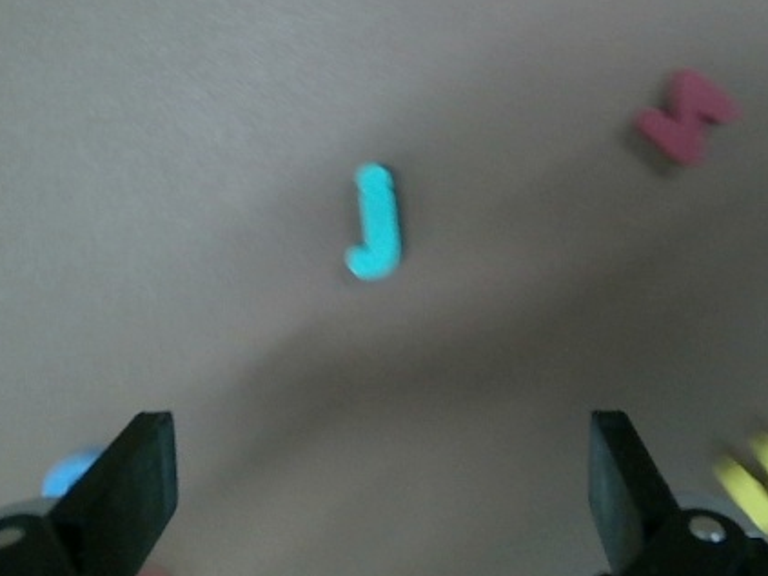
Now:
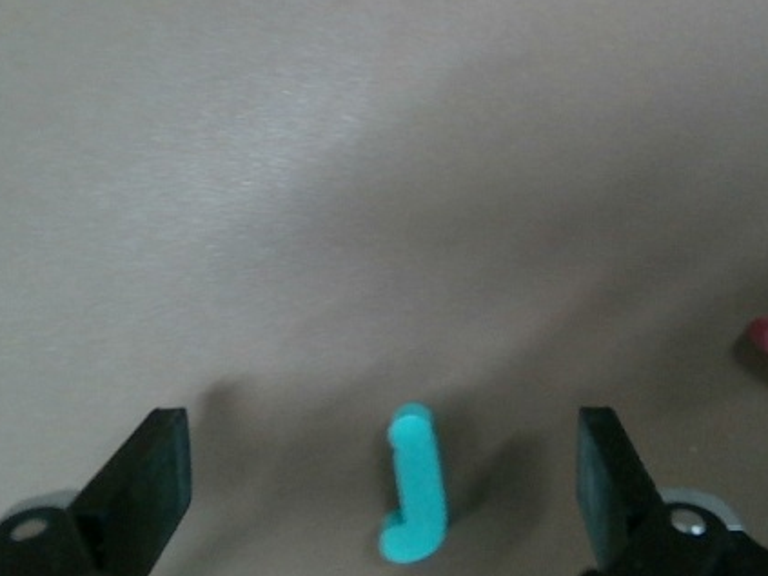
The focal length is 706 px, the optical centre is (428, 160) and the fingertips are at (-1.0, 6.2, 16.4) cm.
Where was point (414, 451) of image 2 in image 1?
[376, 195]
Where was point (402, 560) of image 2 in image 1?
[368, 277]
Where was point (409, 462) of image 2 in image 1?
[372, 203]
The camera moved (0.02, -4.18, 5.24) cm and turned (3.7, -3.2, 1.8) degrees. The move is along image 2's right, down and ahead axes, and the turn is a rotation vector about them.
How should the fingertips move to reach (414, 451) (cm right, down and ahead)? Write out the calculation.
Same point in image 1: (376, 195)
Lens distortion: small
With the camera's turn undone = (376, 195) rotated by (-3.7, 3.2, -1.8) degrees = (417, 242)
Shift in y = 242 − 451 = -209 px
Pixels from centre = 242 − 160 = 82 px
Depth = (focal length × move down − pixels from centre × move ahead) ÷ shift = (706 × (-4.18) − 82 × 5.24) ÷ (-209) = (-2951.08 − 429.68) ÷ (-209) = -3380.76 ÷ (-209) = 16.2 cm
Right of the camera = (x − centre x) × depth ÷ focal length = (414 − 428) × 16.2 ÷ 706 = -0.3 cm
Down from the camera = (y − centre y) × depth ÷ focal length = (451 − 160) × 16.2 ÷ 706 = 6.7 cm
From the fingertips = (right, down, depth) − fingertips = (-0.3, 6.7, 16.2) − (-1.0, 6.2, 16.4) = (0.7, 0.5, -0.2) cm
Between the fingers? yes
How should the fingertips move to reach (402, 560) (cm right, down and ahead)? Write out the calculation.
Same point in image 1: (368, 277)
Lens distortion: small
With the camera's turn undone = (368, 277) rotated by (-3.7, 3.2, -1.8) degrees = (412, 325)
Shift in y = 325 − 560 = -235 px
Pixels from centre = 325 − 160 = 165 px
Depth = (focal length × move down − pixels from centre × move ahead) ÷ shift = (706 × (-4.18) − 165 × 5.24) ÷ (-235) = (-2951.08 − 864.6) ÷ (-235) = -3815.68 ÷ (-235) = 16.2 cm
Right of the camera = (x − centre x) × depth ÷ focal length = (402 − 428) × 16.2 ÷ 706 = -0.6 cm
Down from the camera = (y − centre y) × depth ÷ focal length = (560 − 160) × 16.2 ÷ 706 = 9.2 cm
From the fingertips = (right, down, depth) − fingertips = (-0.6, 9.2, 16.2) − (-1.0, 6.2, 16.4) = (0.4, 3.0, -0.2) cm
Between the fingers? no
